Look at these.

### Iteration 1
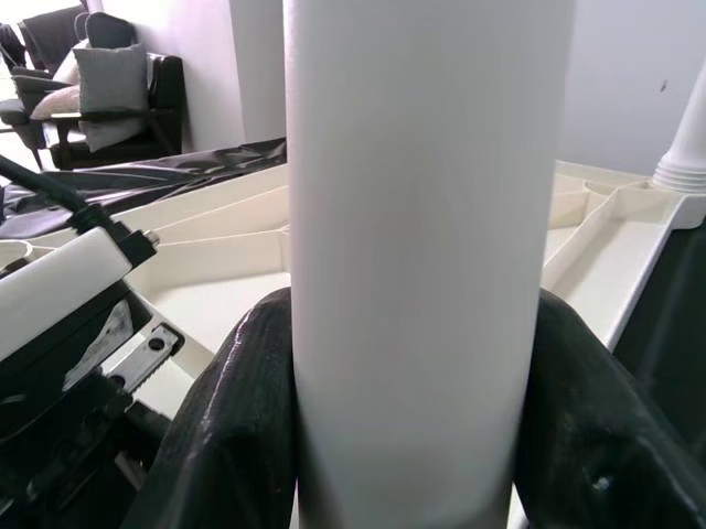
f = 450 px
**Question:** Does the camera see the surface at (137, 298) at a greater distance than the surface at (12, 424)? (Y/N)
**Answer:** Y

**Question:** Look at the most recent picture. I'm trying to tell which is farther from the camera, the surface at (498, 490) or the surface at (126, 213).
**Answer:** the surface at (126, 213)


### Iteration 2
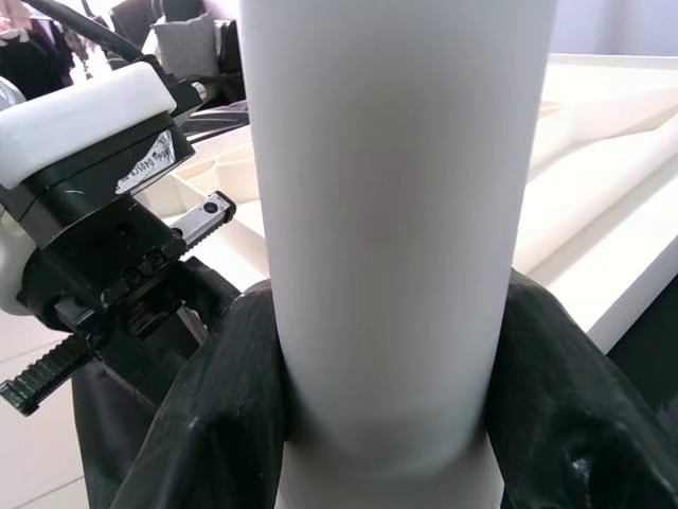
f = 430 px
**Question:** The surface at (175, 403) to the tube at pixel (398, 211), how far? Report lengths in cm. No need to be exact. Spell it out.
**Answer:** four centimetres

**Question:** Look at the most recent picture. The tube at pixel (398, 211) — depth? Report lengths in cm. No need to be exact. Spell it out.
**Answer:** five centimetres

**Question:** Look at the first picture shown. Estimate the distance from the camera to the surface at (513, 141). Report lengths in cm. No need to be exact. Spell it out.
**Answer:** five centimetres

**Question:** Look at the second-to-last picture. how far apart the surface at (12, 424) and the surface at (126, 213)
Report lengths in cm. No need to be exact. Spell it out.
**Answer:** thirty-one centimetres

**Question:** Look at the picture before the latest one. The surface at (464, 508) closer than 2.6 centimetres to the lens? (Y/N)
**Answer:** N

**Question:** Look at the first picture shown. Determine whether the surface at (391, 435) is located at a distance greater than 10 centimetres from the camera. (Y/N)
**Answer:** N

